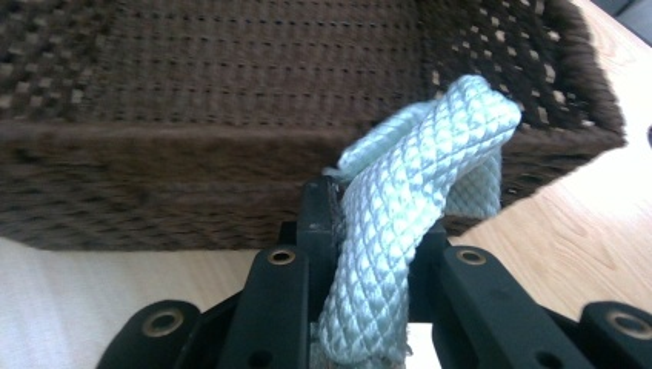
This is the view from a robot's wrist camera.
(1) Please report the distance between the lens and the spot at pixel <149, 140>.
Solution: approx. 9.6 centimeters
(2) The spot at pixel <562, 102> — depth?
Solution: approx. 13.2 centimeters
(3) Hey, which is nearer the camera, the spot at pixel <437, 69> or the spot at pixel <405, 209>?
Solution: the spot at pixel <405, 209>
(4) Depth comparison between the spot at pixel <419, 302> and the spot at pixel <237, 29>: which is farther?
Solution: the spot at pixel <237, 29>
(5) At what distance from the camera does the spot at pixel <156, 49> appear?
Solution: approx. 25.4 centimeters
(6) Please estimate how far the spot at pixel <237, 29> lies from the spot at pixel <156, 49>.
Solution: approx. 6.4 centimeters
